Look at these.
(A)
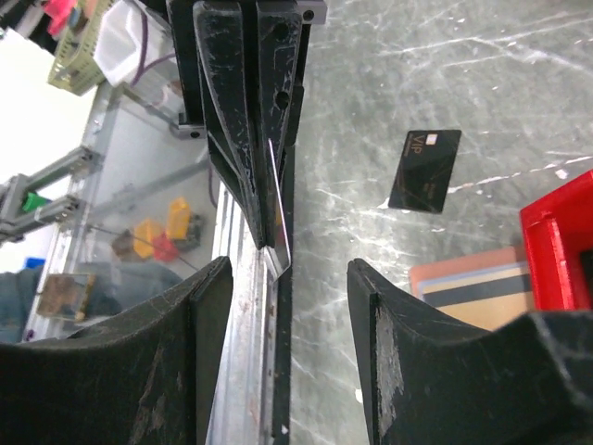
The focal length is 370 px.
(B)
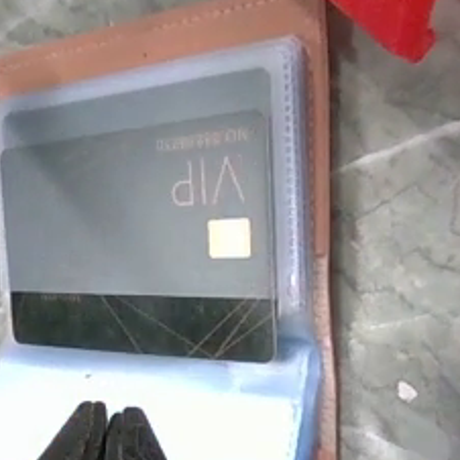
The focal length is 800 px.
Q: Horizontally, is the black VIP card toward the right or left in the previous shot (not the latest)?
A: Right
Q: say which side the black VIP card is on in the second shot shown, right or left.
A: Left
